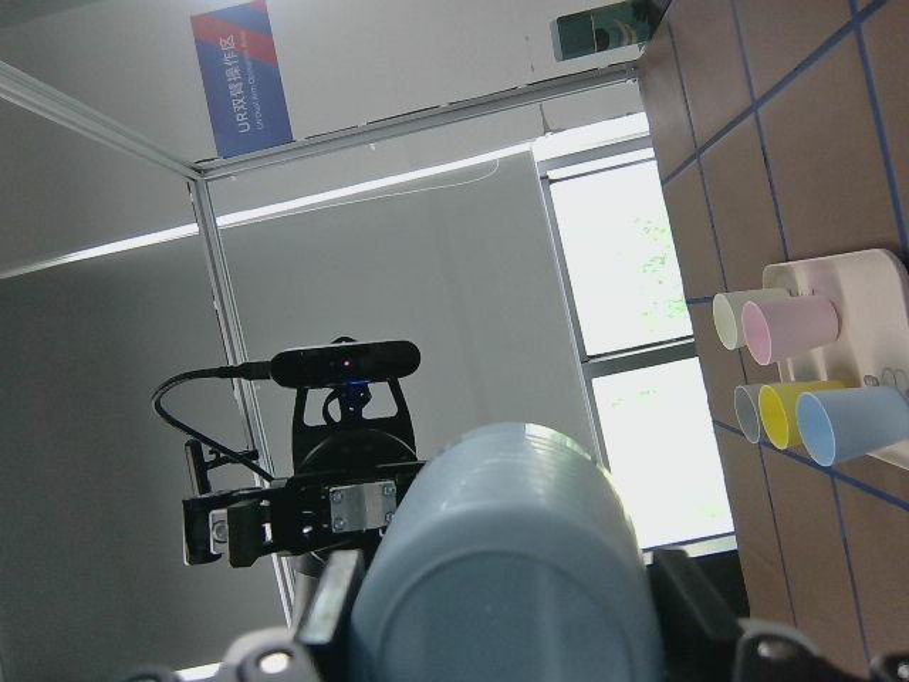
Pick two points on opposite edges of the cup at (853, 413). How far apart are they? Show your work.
True size ≈ 6.5 cm
Edges: (851, 390), (857, 456)
Size in the image = √((857 - 851)² + (456 - 390)²) = 66 px
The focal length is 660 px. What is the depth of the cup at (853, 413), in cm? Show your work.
Depth = focal length · true size / size in the image = 660 · 6.5 / 66 = 65.0 cm
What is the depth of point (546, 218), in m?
2.560
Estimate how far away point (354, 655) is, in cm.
11.9
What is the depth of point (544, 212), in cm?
255.5
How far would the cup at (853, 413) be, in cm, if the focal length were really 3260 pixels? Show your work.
Depth = focal length · true size / size in the image = 3260 · 6.5 / 66 = 321.1 cm
